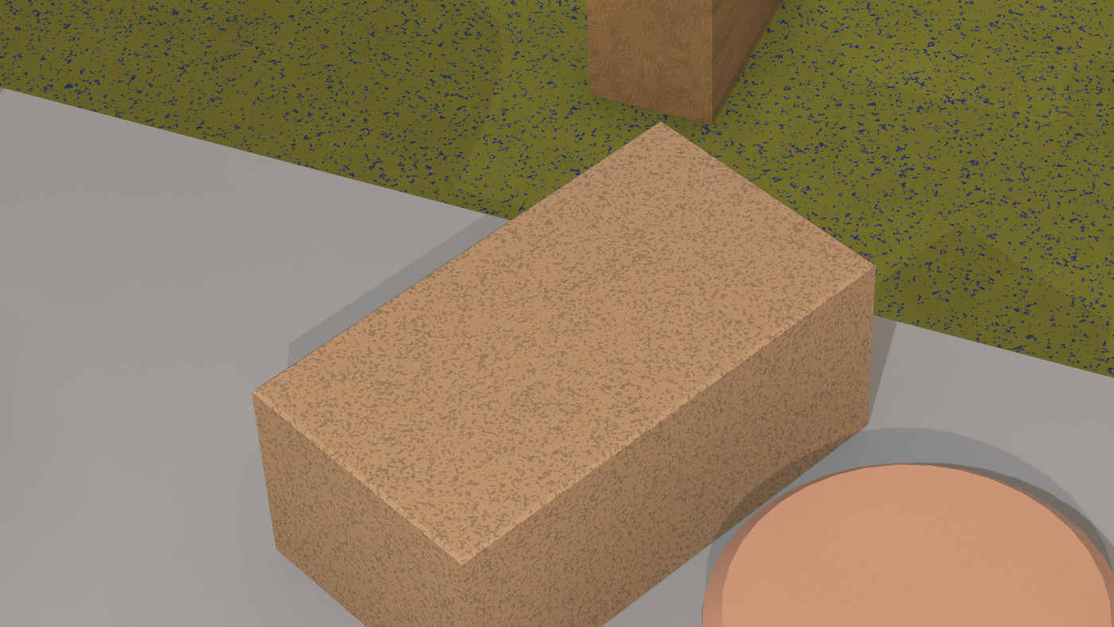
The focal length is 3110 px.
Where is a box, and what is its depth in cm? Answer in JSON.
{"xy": [570, 400], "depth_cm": 63.8}
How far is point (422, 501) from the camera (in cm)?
62.1
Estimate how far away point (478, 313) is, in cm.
65.7
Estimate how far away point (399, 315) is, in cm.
65.8
